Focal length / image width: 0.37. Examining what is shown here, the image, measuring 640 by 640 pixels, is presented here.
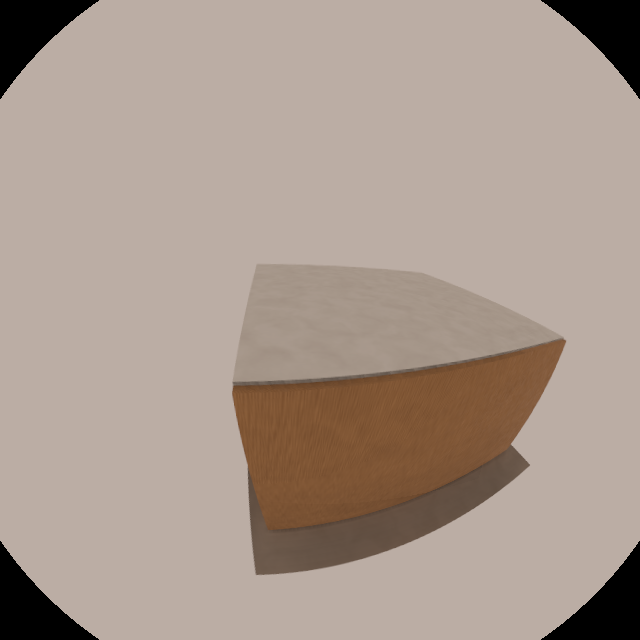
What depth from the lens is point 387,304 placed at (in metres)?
3.235

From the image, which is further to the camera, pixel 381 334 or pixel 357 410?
pixel 381 334

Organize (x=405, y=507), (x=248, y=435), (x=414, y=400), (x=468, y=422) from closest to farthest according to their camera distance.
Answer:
1. (x=248, y=435)
2. (x=414, y=400)
3. (x=468, y=422)
4. (x=405, y=507)

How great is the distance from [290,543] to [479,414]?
3044mm

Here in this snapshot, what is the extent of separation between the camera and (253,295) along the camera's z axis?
3.168m

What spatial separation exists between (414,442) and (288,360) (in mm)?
1555

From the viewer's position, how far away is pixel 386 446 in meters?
1.915

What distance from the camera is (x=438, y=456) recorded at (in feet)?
7.735

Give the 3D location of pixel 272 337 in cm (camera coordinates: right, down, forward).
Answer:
(-41.6, 15.3, 202.0)

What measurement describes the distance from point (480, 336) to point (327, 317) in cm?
188.2

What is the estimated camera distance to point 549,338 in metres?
2.468

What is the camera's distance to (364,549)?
210.3cm

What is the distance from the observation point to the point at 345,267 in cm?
621.1

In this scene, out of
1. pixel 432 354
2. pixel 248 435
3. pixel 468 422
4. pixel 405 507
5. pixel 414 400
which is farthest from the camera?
pixel 405 507

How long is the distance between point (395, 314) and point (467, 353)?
1.095 metres

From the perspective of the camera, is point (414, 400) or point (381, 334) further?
point (381, 334)

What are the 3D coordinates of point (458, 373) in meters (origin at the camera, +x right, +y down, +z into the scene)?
(1.205, 0.466, 1.759)

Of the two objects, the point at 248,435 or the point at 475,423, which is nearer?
the point at 248,435

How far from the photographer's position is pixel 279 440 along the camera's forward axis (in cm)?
156.9

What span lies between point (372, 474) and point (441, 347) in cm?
152.4

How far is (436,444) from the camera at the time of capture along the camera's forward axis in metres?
2.187

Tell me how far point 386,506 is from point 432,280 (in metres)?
5.404

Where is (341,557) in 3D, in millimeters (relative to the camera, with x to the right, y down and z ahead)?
(291, 3217, 1994)
